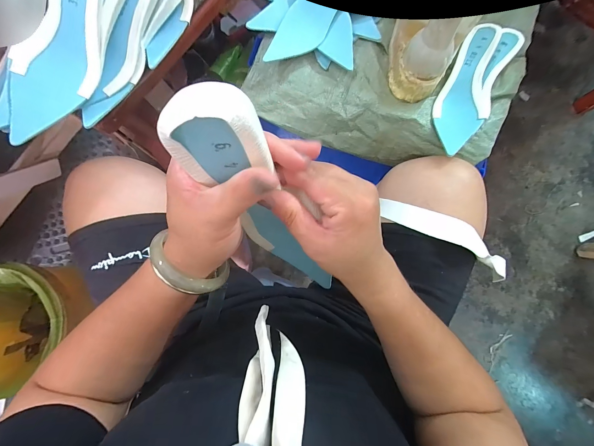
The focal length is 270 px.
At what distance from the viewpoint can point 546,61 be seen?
88.0 cm

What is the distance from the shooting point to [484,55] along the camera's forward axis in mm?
448

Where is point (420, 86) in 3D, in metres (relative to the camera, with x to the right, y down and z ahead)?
(0.205, -0.227, 0.441)

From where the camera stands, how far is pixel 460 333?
856mm

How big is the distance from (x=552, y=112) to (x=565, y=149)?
157 mm

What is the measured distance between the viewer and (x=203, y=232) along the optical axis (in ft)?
0.581

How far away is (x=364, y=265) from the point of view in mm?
201

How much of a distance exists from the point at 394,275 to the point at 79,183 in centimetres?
44.4

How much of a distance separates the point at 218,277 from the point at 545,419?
111.5 cm

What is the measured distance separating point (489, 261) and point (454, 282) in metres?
0.061

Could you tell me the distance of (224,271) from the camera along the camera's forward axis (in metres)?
0.247

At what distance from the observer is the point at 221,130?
14.3 centimetres

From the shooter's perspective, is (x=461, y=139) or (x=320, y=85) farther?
(x=320, y=85)

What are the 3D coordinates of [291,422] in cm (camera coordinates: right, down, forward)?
(-0.4, 12.4, 16.5)

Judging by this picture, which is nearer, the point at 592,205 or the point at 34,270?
the point at 34,270

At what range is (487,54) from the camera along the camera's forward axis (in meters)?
0.446

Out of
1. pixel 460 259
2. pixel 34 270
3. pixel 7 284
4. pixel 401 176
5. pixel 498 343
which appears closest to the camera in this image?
pixel 460 259

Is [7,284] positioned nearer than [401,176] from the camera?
No

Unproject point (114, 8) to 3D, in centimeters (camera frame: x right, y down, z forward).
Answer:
(-23.4, -27.6, 34.1)

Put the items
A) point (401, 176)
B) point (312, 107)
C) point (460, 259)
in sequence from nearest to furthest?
point (460, 259) < point (401, 176) < point (312, 107)

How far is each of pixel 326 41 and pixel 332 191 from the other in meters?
0.405

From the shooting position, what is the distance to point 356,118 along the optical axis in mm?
467

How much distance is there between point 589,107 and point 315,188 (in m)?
1.223
